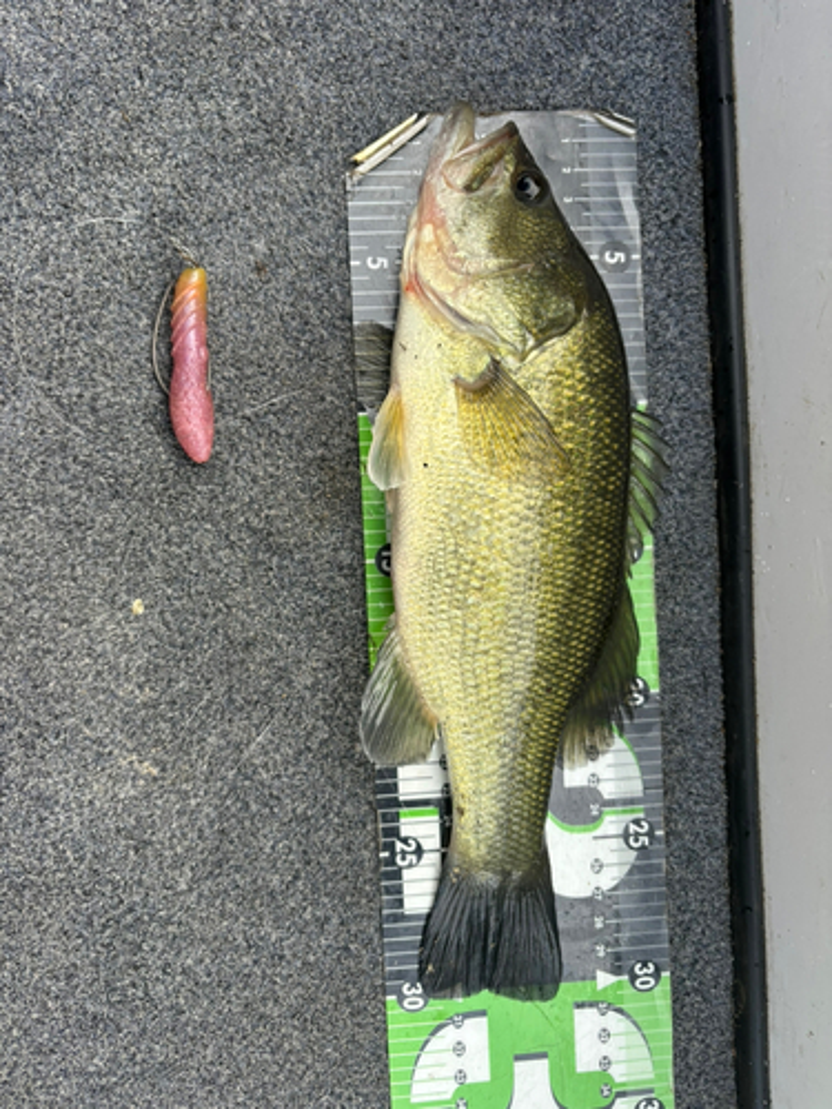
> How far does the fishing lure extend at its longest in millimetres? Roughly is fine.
70 mm end to end.
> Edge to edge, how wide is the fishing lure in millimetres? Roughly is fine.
12 mm
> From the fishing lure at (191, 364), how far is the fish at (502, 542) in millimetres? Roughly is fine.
The distance is about 135 mm.
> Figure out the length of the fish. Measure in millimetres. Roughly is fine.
About 291 mm.
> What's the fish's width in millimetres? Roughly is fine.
Just about 80 mm.
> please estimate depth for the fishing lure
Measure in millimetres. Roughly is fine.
Roughly 449 mm.
